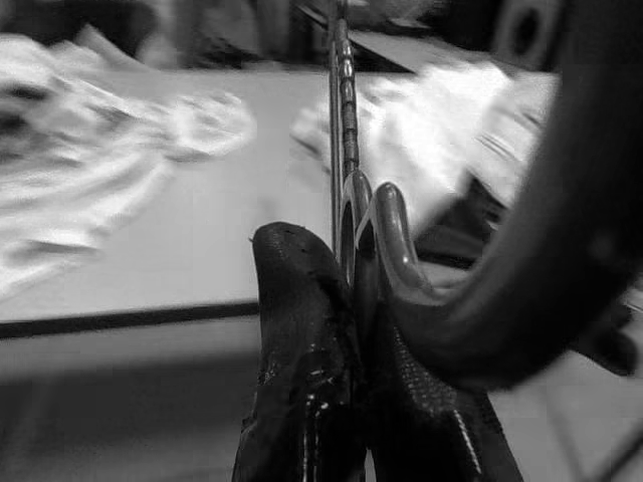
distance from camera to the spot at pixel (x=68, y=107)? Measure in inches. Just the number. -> 15.6
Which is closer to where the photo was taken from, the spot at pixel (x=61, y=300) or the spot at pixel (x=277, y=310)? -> spot at pixel (x=277, y=310)
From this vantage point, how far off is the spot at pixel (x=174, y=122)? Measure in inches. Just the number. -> 19.6
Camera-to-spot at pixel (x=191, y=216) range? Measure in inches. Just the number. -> 14.5
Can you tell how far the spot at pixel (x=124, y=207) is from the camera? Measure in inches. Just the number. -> 14.3
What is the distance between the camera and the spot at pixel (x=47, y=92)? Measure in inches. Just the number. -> 18.1
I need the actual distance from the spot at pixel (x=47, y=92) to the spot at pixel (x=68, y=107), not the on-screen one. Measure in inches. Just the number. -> 3.9
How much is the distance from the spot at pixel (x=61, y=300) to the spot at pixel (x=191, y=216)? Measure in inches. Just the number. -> 5.1
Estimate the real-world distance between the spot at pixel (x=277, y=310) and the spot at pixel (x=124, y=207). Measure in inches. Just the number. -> 13.4
